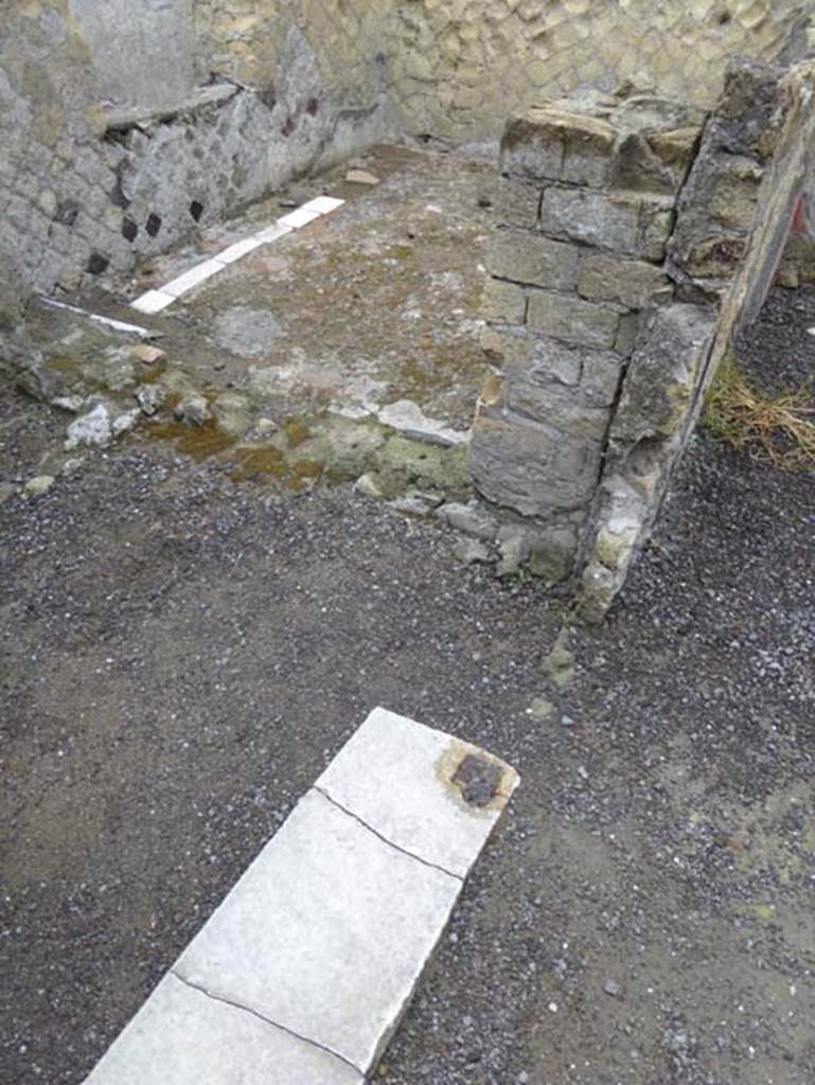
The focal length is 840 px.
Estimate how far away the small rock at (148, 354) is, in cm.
473.4
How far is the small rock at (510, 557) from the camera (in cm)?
362.3
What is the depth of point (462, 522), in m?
3.746
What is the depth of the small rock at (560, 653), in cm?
321.5
